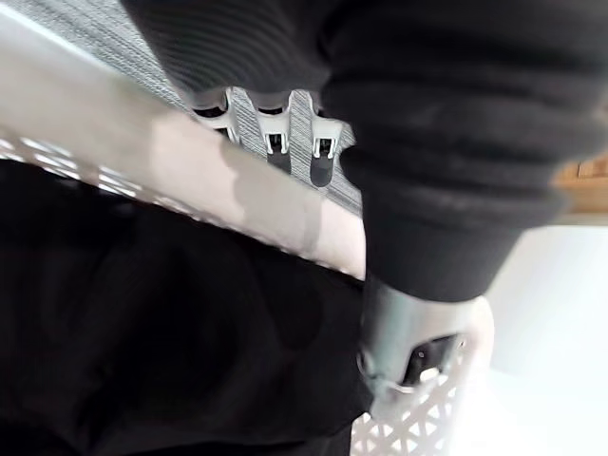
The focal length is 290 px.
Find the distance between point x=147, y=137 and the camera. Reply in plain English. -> Depth: 0.07 m.
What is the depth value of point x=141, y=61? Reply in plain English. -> The depth is 0.50 m.
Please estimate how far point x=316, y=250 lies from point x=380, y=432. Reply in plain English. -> Somewhere around 0.10 m.
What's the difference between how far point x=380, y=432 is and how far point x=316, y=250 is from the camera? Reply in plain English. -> 0.04 m more distance.
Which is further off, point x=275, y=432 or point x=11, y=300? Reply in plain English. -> Point x=275, y=432 is further away.
